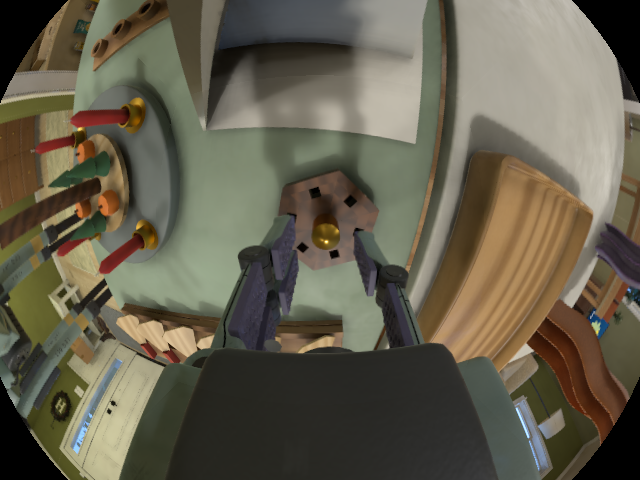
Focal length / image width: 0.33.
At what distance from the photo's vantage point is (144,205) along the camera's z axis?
0.169m

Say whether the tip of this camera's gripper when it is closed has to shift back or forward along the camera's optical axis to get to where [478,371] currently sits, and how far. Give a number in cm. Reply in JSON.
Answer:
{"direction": "back", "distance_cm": 10.1}

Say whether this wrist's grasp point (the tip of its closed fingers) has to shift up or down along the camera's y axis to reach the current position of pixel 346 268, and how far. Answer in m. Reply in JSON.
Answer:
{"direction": "down", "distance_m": 0.020}

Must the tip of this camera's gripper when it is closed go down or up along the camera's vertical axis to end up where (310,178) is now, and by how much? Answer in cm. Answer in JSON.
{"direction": "up", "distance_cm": 6.1}

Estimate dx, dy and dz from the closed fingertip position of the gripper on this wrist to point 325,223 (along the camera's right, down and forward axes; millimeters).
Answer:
(1, -23, 23)

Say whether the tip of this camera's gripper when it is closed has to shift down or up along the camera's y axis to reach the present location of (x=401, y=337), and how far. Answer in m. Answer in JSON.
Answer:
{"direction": "down", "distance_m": 0.024}

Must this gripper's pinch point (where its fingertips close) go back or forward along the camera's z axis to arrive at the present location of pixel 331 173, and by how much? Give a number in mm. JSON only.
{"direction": "forward", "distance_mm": 29}

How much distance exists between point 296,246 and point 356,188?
7.4 cm

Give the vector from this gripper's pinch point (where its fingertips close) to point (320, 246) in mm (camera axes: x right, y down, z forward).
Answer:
(-3, -6, 28)

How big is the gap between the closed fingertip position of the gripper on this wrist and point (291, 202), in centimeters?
6.4

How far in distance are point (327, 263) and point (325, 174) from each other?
0.271 feet

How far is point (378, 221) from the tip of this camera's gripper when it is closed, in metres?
0.089

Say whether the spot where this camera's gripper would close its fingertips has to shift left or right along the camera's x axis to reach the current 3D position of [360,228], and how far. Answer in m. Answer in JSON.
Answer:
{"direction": "right", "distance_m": 0.032}

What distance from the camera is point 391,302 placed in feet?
0.267

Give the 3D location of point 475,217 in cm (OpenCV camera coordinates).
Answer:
(13.0, -1.9, 14.1)

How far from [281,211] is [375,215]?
0.265 feet

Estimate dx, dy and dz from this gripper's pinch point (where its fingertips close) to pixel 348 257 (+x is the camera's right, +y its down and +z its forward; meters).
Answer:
(0.023, 0.006, 0.062)

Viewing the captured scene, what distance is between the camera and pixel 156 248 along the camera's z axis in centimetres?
19.2

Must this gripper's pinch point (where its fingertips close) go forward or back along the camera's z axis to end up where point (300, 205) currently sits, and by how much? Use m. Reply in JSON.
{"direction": "forward", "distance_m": 0.041}

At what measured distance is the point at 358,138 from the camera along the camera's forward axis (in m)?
0.164
